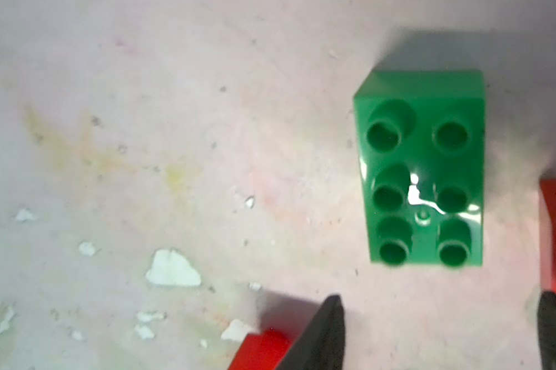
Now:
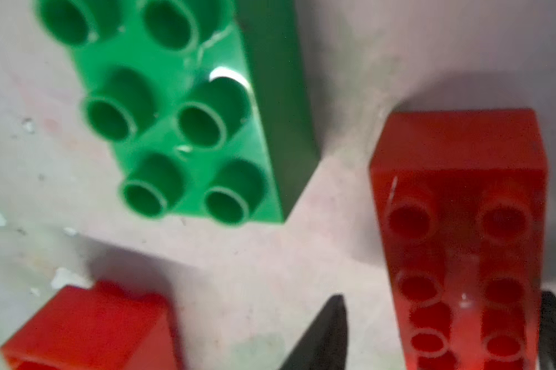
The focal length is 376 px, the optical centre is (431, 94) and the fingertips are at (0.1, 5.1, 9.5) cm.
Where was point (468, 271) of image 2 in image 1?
out of view
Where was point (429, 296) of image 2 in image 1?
out of view
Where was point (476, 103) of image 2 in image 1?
out of view
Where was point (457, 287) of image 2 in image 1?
out of view
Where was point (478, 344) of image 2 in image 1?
out of view
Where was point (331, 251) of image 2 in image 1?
[475, 290]
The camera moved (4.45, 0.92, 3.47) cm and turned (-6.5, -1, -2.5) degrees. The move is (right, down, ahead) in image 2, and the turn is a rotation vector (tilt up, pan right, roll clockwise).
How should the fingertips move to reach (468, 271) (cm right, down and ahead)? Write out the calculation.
Same point in image 1: out of view, so can't triangulate
Estimated depth ≈ 7.7 cm
Right of the camera ≈ 0.7 cm
Down from the camera ≈ 3.4 cm
Offset = (right, down, depth) − fingertips = (0.7, 3.4, 7.7) − (0.1, 5.1, 9.5) = (0.6, -1.7, -1.8) cm
Between the fingers? no
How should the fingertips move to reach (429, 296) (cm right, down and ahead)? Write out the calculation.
Same point in image 1: out of view, so can't triangulate
Estimated depth ≈ 7.6 cm
Right of the camera ≈ 0.0 cm
Down from the camera ≈ 3.8 cm
Offset = (right, down, depth) − fingertips = (0.0, 3.8, 7.6) − (0.1, 5.1, 9.5) = (-0.1, -1.3, -1.9) cm
Between the fingers? no
